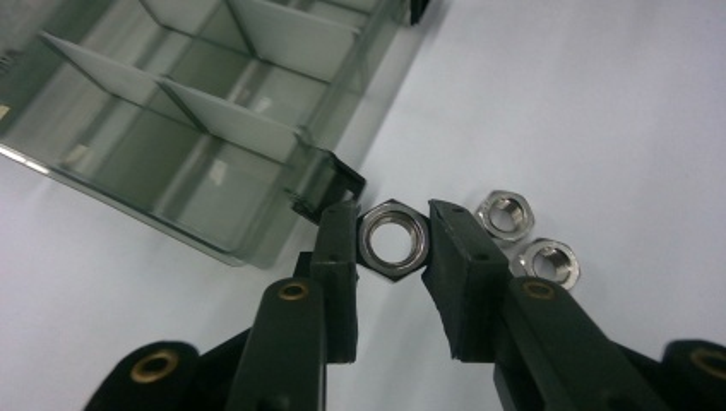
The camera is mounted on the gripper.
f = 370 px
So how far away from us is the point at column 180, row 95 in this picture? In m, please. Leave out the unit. 0.148
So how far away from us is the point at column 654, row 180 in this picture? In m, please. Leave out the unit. 0.162
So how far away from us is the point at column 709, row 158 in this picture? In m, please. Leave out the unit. 0.164
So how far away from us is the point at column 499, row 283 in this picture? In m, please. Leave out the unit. 0.064
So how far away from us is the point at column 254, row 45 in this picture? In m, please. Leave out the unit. 0.184
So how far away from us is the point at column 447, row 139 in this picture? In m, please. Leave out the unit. 0.173
